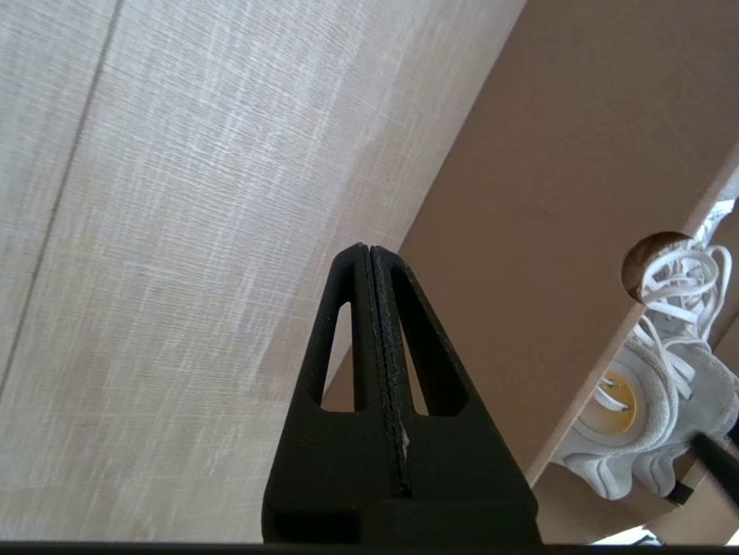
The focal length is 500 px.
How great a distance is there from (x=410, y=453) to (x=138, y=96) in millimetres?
157

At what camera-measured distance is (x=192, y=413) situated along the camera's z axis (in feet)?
0.802

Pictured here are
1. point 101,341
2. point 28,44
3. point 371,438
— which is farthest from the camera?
point 101,341

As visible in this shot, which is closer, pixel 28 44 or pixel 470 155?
pixel 28 44

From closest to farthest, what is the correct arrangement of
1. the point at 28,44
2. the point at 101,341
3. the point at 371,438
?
the point at 371,438 < the point at 28,44 < the point at 101,341

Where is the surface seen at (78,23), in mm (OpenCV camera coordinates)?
(-92, -80, 151)

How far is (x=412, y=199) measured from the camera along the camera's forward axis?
27.3cm

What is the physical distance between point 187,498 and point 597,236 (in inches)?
9.61

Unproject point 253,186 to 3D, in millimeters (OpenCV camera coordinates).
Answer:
(-51, -39, 213)

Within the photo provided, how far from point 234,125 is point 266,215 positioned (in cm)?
4.3

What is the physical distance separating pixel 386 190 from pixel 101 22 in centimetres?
14.6

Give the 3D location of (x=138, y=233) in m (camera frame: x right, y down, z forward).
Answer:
(-0.092, -0.017, 0.190)

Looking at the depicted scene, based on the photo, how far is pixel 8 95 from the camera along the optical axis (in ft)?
0.482

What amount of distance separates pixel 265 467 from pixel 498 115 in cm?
23.5

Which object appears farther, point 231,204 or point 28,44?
point 231,204

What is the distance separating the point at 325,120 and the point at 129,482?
0.651 ft

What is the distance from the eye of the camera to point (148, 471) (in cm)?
24.3

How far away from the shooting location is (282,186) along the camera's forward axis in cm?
22.2

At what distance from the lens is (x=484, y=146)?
0.262 m

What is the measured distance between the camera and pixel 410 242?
0.284m

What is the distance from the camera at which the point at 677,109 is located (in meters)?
0.206

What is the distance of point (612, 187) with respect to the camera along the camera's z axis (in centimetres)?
21.7
